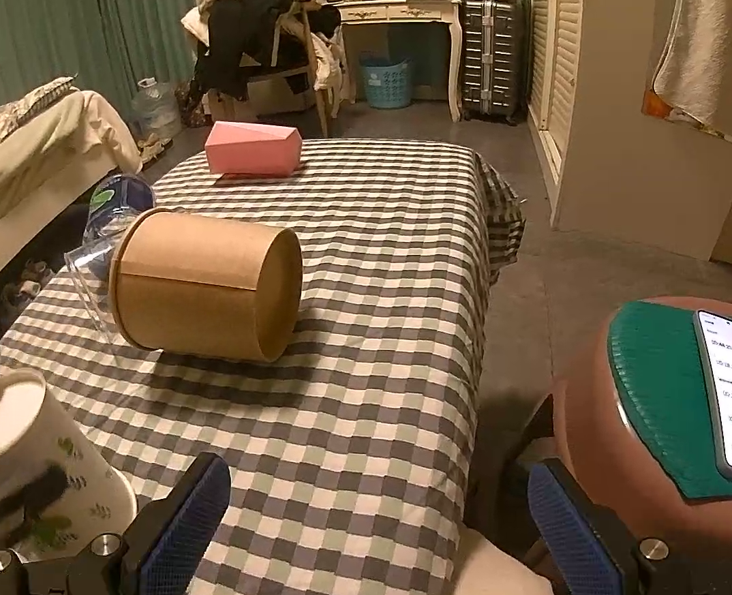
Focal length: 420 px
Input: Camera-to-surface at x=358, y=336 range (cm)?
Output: 23.7
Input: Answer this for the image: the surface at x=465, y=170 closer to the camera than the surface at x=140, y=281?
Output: no
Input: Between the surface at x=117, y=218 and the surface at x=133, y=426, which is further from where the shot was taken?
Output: surface at x=117, y=218
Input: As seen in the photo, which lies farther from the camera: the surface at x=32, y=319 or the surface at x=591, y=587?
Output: surface at x=32, y=319
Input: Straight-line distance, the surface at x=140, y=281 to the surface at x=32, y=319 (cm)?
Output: 21.2
